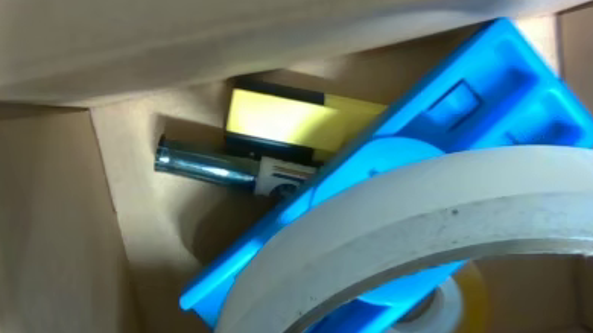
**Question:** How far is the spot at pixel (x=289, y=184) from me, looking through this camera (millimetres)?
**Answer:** That's 181 millimetres.

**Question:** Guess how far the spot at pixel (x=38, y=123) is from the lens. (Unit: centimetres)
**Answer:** It's about 13.0 centimetres away.

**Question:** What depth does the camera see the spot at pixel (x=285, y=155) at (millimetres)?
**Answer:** 183 millimetres, roughly.

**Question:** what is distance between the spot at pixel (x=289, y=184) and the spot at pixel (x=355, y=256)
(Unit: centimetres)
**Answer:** Estimated: 11.4 centimetres.

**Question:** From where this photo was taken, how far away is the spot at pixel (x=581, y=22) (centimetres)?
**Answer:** Approximately 19.2 centimetres.

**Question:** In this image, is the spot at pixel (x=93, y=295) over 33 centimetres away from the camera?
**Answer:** Nope

